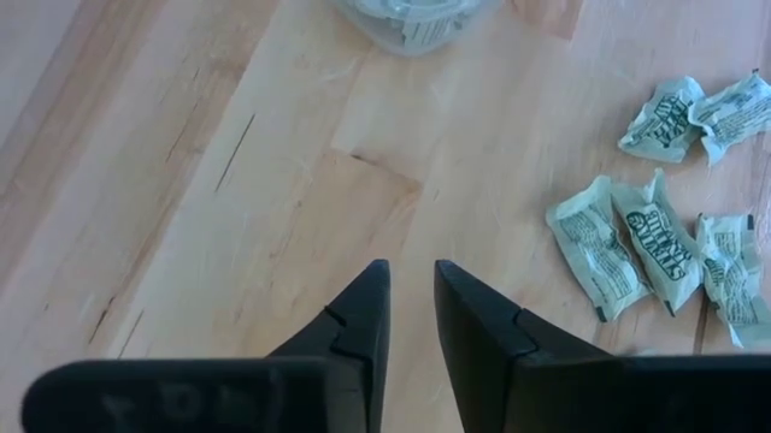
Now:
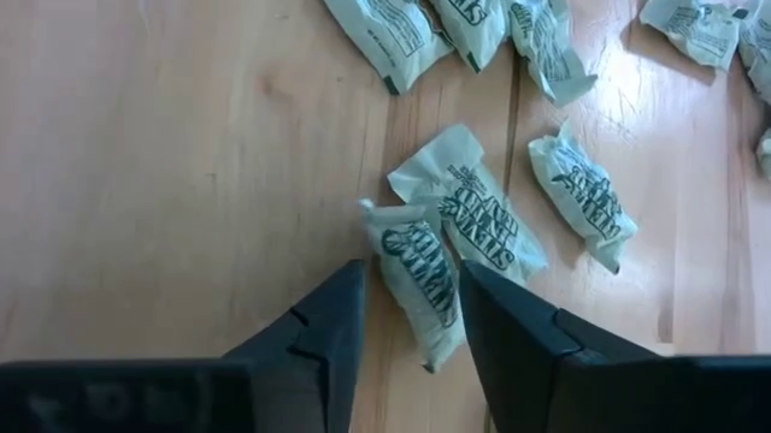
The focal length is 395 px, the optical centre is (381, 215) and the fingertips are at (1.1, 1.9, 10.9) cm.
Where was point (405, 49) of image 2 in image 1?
[617, 294]
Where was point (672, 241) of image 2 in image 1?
out of view
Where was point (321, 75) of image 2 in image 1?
[552, 299]
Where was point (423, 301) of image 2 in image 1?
out of view
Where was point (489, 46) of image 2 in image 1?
[684, 296]
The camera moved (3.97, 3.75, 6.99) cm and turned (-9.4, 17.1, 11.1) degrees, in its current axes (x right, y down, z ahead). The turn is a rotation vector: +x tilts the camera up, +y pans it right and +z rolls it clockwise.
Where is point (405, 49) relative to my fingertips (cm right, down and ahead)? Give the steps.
Match in image 1: (617, 294)
Lens distortion: small
Corrected for the turn = (617, 294) rotated by (9.4, -17.1, -11.1) degrees = (480, 193)
Disparity in y = 193 − 49 = 144 px
Pixels from centre = 193 − 215 = -22 px
Depth = (focal length × move down − pixels from centre × move ahead) / disparity = (395 × 3.75 − (-22) × 6.99) / 144 = (1481.25 − (-153.78)) / 144 = 1635.03 / 144 = 11.4 cm
Right of the camera = (x − centre x) × depth / focal length = (405 − 381) × 11.4 / 395 = 0.7 cm
Down from the camera = (y − centre y) × depth / focal length = (49 − 215) × 11.4 / 395 = -4.8 cm
From the fingertips = (right, down, depth) − fingertips = (0.7, -4.8, 11.4) − (1.1, 1.9, 10.9) = (-0.4, -6.7, 0.5) cm
Between the fingers? no
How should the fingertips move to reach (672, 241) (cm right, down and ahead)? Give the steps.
Match in image 1: out of view, so can't triangulate
Depth by eye ≈ 15.8 cm
Right of the camera ≈ 11.8 cm
Down from the camera ≈ 1.1 cm
From the fingertips = (right, down, depth) − fingertips = (11.8, 1.1, 15.8) − (1.1, 1.9, 10.9) = (10.7, -0.8, 4.9) cm
Between the fingers? no
